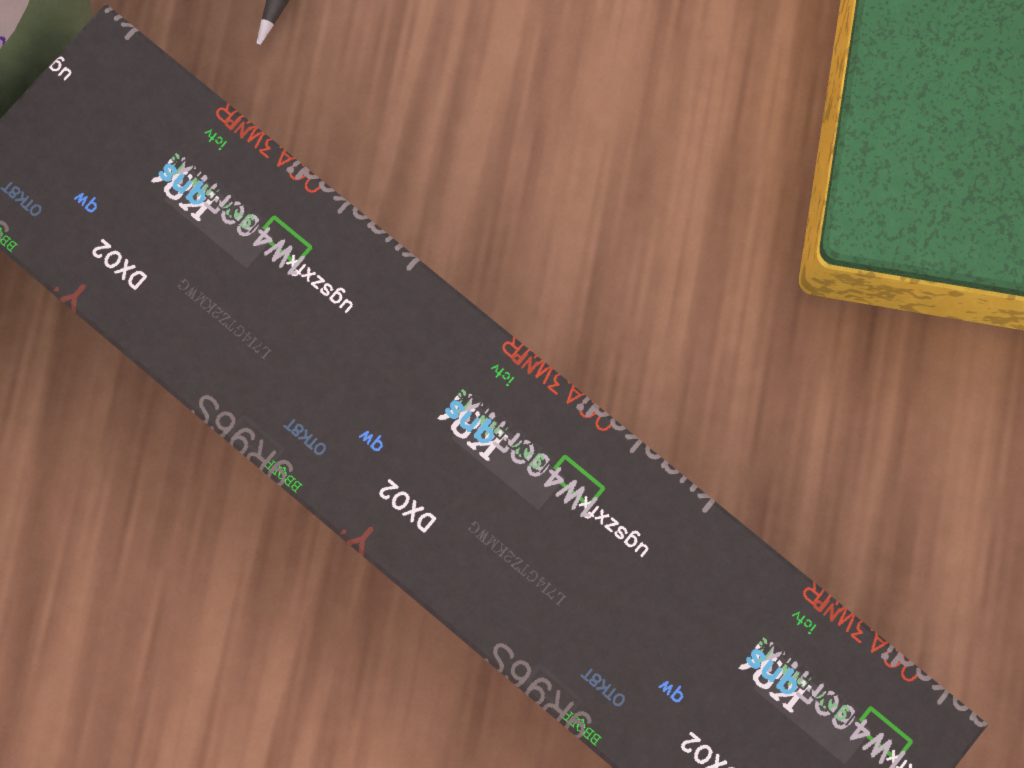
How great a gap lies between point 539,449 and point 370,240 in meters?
0.048

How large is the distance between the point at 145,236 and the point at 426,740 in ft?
0.353

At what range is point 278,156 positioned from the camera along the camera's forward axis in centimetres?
31.7

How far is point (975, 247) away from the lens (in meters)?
0.318

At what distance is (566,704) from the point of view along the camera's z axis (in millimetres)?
301

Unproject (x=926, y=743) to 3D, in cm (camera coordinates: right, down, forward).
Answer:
(7.0, 6.0, 29.9)

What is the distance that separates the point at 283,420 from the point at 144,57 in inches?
2.81

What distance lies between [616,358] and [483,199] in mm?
42

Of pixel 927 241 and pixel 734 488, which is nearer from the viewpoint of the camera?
pixel 927 241

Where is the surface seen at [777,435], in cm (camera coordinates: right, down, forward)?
(5.2, 1.0, 34.5)

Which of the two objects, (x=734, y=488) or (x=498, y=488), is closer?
(x=498, y=488)

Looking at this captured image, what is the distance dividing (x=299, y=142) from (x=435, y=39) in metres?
0.035

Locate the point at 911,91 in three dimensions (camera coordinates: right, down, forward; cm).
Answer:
(7.3, -5.3, 32.3)

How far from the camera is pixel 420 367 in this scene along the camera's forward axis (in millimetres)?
310

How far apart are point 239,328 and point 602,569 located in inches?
3.00

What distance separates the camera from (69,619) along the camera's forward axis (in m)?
0.341

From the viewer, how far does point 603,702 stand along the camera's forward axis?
0.301 m

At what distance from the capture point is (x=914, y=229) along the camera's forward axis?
1.046ft

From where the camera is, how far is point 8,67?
1.067ft

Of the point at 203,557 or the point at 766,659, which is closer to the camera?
the point at 766,659

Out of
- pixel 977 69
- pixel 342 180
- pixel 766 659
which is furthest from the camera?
pixel 342 180

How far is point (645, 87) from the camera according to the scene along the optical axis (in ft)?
1.172

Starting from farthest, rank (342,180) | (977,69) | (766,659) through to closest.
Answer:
1. (342,180)
2. (977,69)
3. (766,659)
